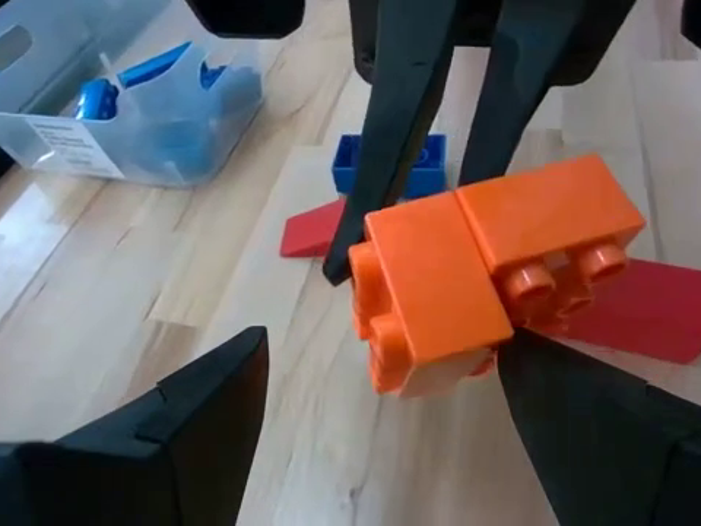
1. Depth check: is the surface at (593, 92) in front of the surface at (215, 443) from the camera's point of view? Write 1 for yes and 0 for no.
0
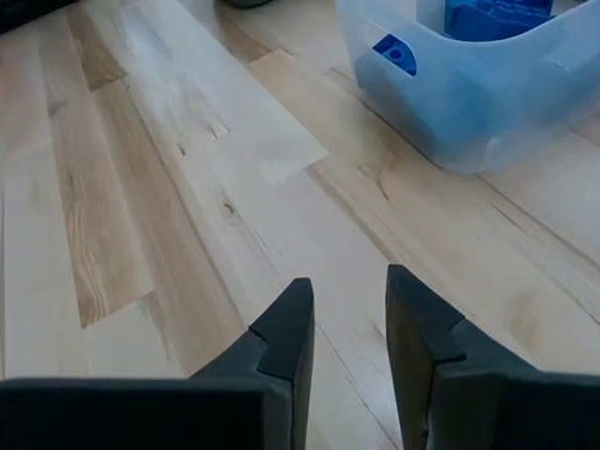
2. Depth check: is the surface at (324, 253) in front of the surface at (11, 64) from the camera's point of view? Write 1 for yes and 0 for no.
1
